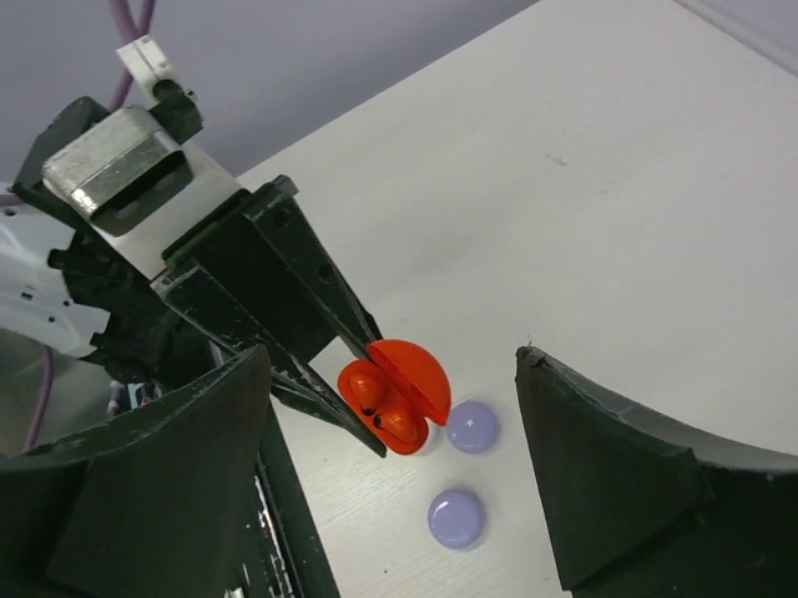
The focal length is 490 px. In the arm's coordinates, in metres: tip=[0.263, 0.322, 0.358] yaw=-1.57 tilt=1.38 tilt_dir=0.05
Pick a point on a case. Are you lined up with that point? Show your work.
Case: pixel (397, 411)
Spot straight below the gripper: (430, 406)
Error right in the picture ≈ -0.016 m
Error up in the picture ≈ 0.000 m
Picture right, in the arm's axes = (cos(yaw), sin(yaw)) = (cos(-1.57), sin(-1.57)) = (0.001, -1.000)
Picture up, in the arm's axes = (-sin(yaw), cos(yaw)) = (1.000, 0.001)
Move = error right * picture right + error up * picture up = -0.016 * (0.001, -1.000) + 0.000 * (1.000, 0.001) = (0.000, 0.016) m
New position = tip + move = (0.263, 0.322) + (0.000, 0.016) = (0.263, 0.338) m
Length of the move = sqrt(0.000^2 + 0.016^2) = 0.016 m
Lined up (within 0.02 m)? 0.016 < 0.02, so yes
